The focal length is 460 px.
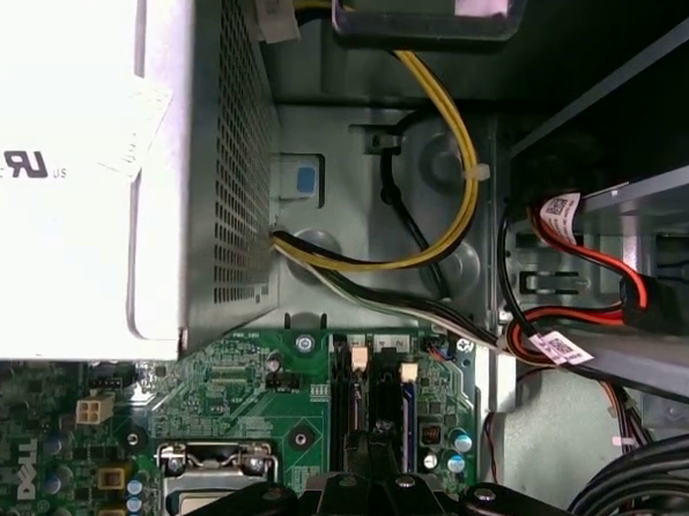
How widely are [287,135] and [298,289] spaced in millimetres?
75

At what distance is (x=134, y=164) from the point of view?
6.8 cm

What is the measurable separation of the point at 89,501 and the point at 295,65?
0.209m

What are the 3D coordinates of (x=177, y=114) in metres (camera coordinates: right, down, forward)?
(-0.025, -0.021, 0.069)

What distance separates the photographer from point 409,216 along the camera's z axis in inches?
8.79

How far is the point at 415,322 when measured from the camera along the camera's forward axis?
0.217m

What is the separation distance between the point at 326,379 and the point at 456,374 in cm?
6.0

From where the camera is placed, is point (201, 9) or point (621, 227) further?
point (621, 227)

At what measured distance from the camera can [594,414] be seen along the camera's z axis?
23.0 centimetres

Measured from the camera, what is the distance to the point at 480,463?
0.217m

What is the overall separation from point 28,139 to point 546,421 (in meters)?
0.241

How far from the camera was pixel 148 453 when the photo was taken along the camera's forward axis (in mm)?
201

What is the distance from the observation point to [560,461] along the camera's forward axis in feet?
0.747

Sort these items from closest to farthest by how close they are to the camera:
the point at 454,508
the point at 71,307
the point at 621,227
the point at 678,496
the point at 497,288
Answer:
the point at 71,307 < the point at 454,508 < the point at 678,496 < the point at 621,227 < the point at 497,288

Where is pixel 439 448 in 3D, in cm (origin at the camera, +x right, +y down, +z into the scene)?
(4.3, 8.6, 20.3)

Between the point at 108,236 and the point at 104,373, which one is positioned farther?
the point at 104,373

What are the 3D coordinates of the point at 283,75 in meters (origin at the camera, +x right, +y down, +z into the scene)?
(-0.026, -0.077, 0.195)

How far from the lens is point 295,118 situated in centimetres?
22.6

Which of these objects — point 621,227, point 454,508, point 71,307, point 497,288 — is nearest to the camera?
point 71,307

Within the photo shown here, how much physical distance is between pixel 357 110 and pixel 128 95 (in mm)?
171

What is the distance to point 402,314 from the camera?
0.215 m

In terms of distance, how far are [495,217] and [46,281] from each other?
195 mm

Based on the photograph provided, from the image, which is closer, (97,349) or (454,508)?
(97,349)
